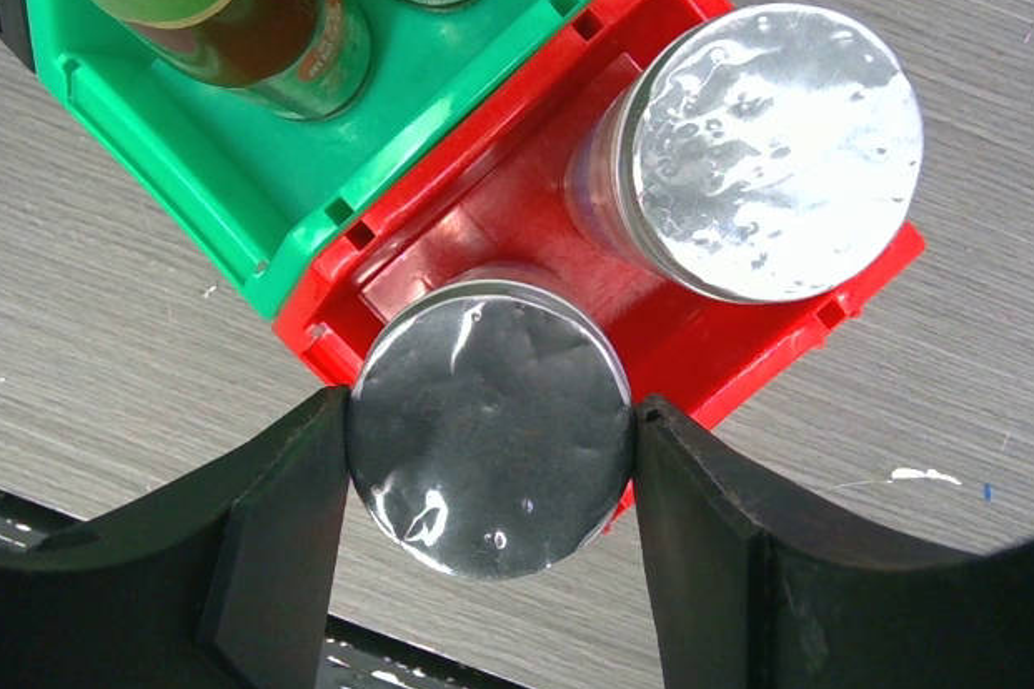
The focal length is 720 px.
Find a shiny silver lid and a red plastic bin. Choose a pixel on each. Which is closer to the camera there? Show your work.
Shiny silver lid: at (773, 122), depth ≈ 13.5 cm
Red plastic bin: at (468, 213), depth ≈ 28.6 cm
Compare the depths: 13.5 < 28.6
Closer: shiny silver lid
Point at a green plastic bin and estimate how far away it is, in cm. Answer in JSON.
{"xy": [263, 180], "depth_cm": 28.7}
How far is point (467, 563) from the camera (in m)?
0.139
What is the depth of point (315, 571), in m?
0.113
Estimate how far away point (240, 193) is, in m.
0.270
